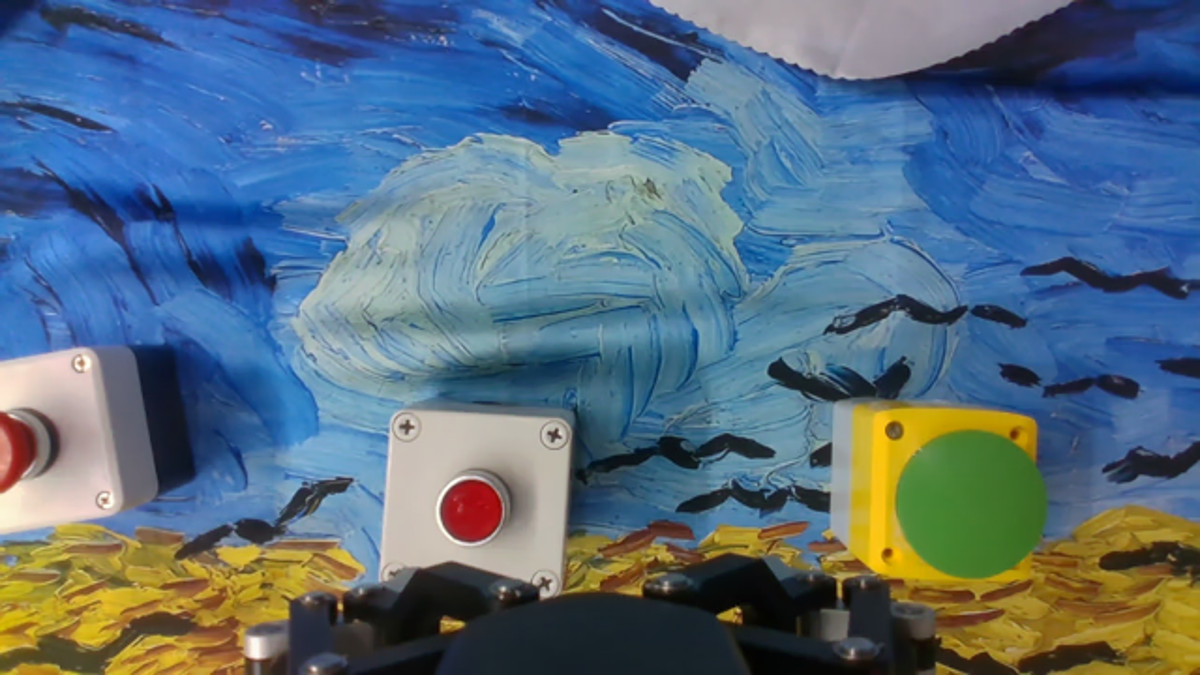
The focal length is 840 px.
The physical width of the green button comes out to 5.9 cm.
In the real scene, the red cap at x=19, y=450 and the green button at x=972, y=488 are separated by 37.2 cm, point to point.
